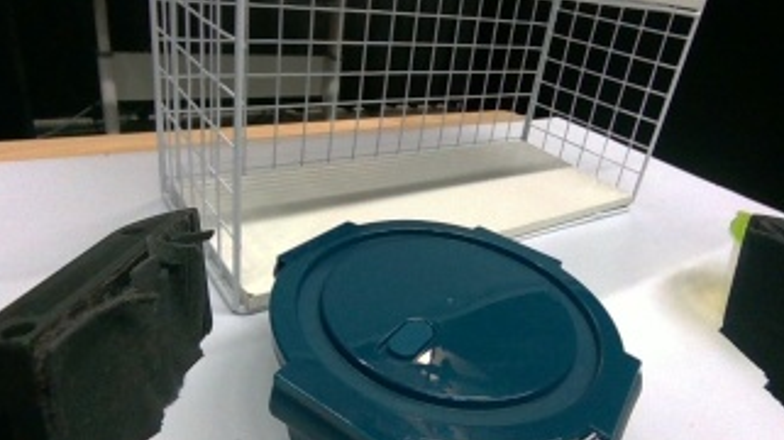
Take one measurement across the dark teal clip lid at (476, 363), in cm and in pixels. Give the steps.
True span ≈ 14.0 cm
Edges: (279, 363), (638, 363)
Span in the image = 638 − 279 = 359 px
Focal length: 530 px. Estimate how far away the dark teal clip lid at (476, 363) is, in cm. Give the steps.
Depth = focal length × true span ÷ span in the image = 530 × 14.0 ÷ 359 = 20.7 cm
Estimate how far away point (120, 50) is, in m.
1.788
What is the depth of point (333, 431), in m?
0.169
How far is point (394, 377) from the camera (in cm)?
18.4
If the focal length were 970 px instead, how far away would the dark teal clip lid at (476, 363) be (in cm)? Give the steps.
Depth = focal length × true span ÷ span in the image = 970 × 14.0 ÷ 359 = 37.8 cm
